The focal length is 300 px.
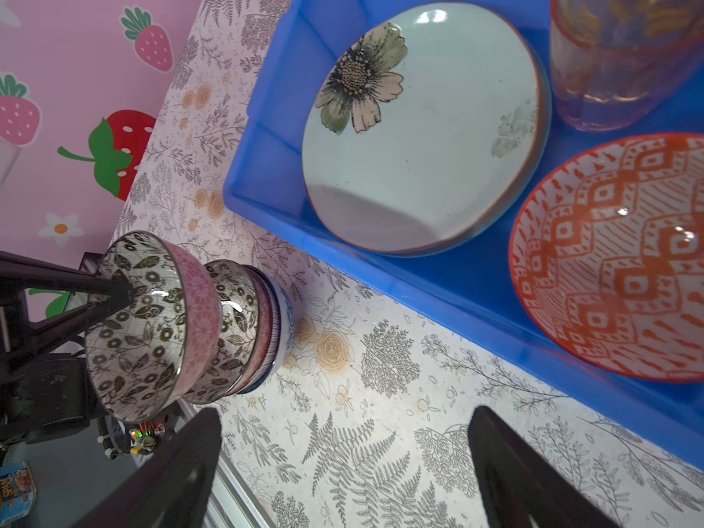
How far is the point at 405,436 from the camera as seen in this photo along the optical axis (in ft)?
0.863

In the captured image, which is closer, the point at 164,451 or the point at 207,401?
the point at 164,451

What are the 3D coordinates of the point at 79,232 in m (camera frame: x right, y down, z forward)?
(-0.532, -0.057, 0.564)

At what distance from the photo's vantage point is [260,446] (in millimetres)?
334

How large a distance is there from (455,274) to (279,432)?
244 millimetres

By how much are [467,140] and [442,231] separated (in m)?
0.072

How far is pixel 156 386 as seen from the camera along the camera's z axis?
0.727 ft

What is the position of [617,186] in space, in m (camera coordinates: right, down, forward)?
(0.163, -0.045, 0.185)

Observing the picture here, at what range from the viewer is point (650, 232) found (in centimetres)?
18.5

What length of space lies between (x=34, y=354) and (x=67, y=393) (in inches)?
8.71

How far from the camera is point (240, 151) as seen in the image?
0.850 ft

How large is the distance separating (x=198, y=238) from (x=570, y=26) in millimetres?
442

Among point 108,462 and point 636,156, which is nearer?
point 636,156

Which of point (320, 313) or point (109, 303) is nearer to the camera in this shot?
point (109, 303)

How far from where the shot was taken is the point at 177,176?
472mm

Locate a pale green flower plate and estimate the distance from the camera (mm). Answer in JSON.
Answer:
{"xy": [421, 137], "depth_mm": 251}

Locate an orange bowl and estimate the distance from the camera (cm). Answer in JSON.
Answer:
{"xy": [649, 255], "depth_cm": 18.7}

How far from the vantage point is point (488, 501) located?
8.7 centimetres

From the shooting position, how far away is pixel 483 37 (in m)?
0.225
